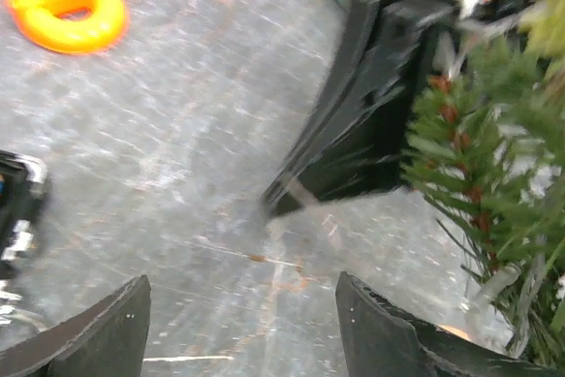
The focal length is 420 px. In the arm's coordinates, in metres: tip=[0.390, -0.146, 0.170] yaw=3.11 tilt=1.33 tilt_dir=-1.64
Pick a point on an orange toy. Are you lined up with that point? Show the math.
Orange toy: at (67, 36)
Spot straight below the gripper: (213, 358)
Offset right in the image ≈ -0.137 m
Offset up in the image ≈ 0.264 m
Image right, in the arm's axes = (cos(yaw), sin(yaw)) = (cos(3.11), sin(3.11)) = (-1.000, 0.032)
Image up, in the arm's axes = (-sin(yaw), cos(yaw)) = (-0.032, -1.000)
Move = offset right × image right + offset up × image up = -0.137 × (-1.000, 0.032) + 0.264 × (-0.032, -1.000) = (0.129, -0.268) m
Goal = tip + move = (0.390, -0.146) + (0.129, -0.268) = (0.519, -0.414) m
Distance to move = √(0.129² + (-0.268)²) = 0.297 m
Lined up (within 0.02 m)? 0.297 ≥ 0.02, so no
